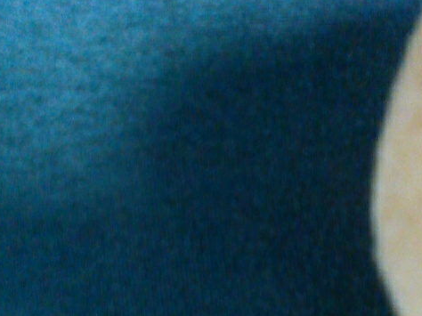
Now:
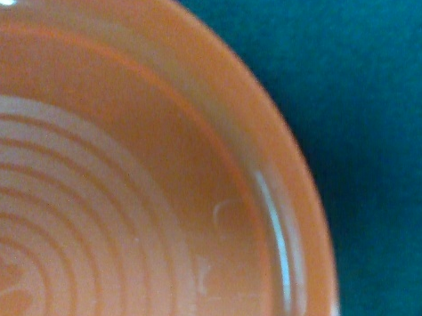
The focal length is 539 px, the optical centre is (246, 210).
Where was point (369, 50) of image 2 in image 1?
out of view
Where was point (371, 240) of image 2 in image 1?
out of view
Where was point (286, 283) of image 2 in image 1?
out of view
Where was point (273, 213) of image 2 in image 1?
out of view
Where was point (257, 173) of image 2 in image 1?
out of view
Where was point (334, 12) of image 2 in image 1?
out of view
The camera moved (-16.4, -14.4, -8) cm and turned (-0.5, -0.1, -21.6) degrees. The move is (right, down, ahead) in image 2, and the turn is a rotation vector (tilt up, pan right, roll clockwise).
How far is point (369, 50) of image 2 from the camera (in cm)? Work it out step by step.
In image 1: out of view, so can't triangulate
Estimated depth ≈ 15.3 cm
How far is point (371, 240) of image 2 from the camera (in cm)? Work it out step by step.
In image 1: out of view, so can't triangulate
Estimated depth ≈ 15.2 cm
